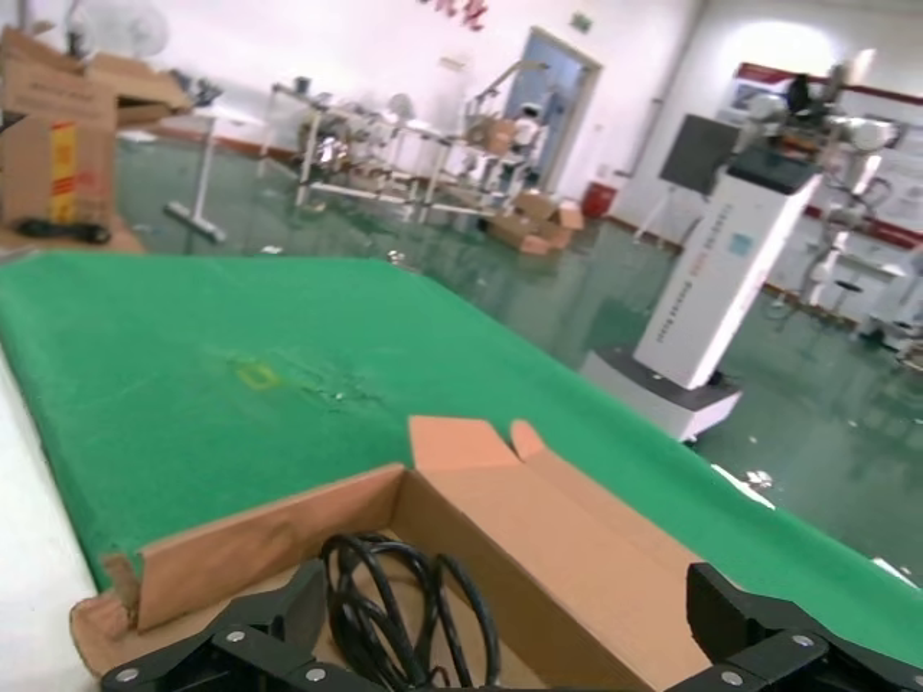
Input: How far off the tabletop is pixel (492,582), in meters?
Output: 0.030 metres
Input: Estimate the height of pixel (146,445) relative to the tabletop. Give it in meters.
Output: 0.000 metres
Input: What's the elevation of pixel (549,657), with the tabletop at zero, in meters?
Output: 0.018 metres
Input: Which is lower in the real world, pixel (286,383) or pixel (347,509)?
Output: Pixel (286,383)
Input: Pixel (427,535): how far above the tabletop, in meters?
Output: 0.022 metres
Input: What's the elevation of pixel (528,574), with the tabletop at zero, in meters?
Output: 0.050 metres
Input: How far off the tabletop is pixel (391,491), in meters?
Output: 0.035 metres
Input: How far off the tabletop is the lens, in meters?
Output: 0.292 metres
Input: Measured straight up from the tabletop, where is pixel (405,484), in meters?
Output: 0.041 metres
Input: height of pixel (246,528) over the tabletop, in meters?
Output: 0.052 metres
